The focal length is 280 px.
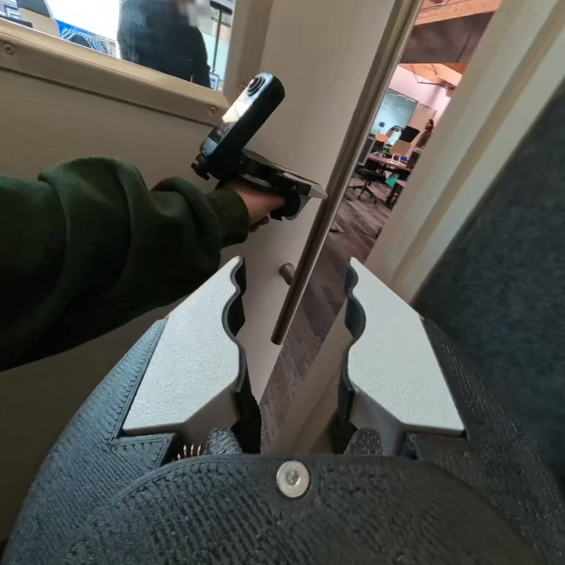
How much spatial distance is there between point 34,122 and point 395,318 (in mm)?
484

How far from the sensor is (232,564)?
0.041 metres

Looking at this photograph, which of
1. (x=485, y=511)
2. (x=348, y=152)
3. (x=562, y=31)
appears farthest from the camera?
(x=348, y=152)

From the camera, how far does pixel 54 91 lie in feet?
1.163

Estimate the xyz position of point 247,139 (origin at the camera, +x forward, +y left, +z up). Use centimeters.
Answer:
(30.3, 3.6, 15.2)

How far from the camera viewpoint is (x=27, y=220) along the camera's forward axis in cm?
21.2

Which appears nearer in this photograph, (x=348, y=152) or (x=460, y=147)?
(x=460, y=147)

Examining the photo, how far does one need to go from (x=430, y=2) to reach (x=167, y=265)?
7.025 metres

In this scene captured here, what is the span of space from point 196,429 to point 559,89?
1.177 ft

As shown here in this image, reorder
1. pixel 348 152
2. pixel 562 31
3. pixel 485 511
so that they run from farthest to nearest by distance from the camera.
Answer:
1. pixel 348 152
2. pixel 562 31
3. pixel 485 511

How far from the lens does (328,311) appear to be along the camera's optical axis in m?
2.092

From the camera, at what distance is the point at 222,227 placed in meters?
0.313

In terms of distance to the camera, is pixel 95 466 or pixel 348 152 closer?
pixel 95 466

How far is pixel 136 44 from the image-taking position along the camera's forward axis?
5.654 feet

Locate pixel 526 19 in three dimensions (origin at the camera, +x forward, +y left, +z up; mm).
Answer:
(248, -225, 242)

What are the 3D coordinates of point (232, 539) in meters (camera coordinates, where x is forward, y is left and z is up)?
(0.043, 0.007, -0.040)

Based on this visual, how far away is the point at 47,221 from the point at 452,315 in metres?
0.381

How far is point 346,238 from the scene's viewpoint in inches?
136.44

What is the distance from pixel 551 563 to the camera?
0.135 ft

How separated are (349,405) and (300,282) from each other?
1.217 ft

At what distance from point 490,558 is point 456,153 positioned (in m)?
0.359

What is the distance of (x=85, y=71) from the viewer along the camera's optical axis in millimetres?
352
